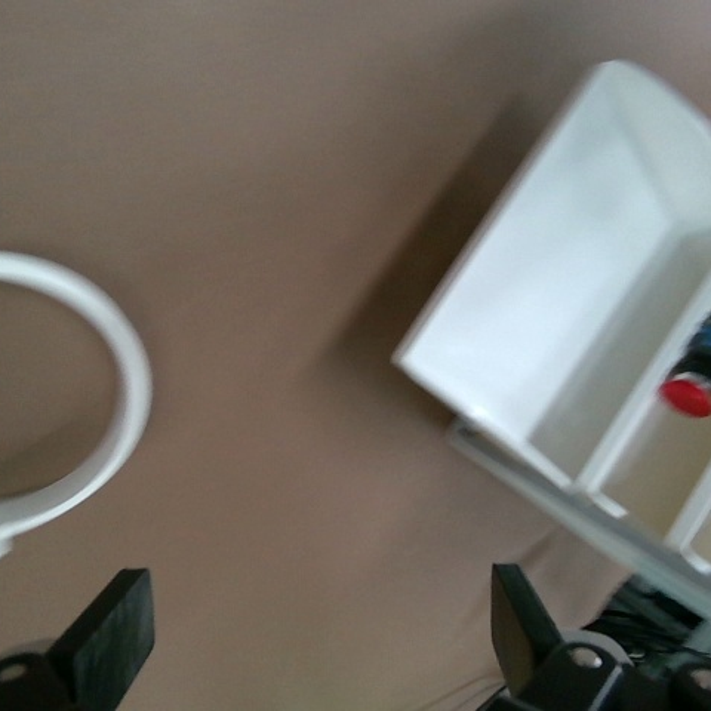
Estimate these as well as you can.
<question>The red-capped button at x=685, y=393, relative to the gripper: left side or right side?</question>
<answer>right</answer>
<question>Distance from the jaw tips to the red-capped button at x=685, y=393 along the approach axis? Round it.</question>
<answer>0.24 m</answer>
